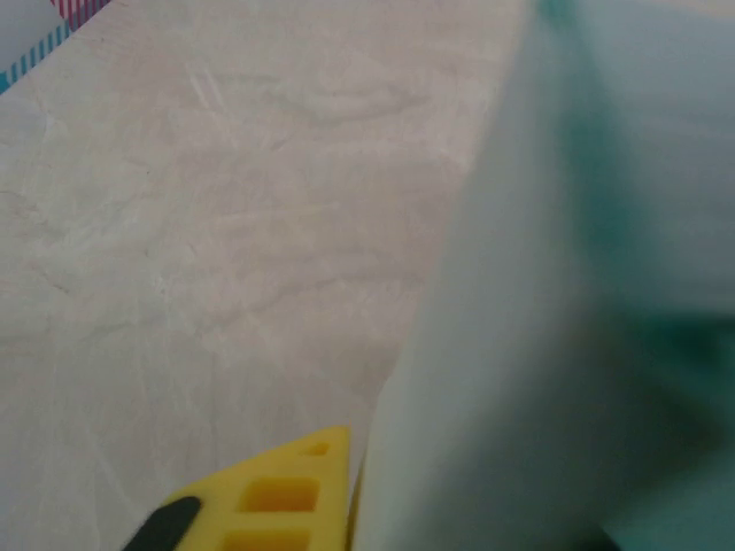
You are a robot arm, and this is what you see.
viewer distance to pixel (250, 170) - 0.24m
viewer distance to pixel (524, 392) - 0.14m
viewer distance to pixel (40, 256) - 0.23m
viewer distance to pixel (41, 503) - 0.16m
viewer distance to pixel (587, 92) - 0.22m
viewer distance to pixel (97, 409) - 0.17m
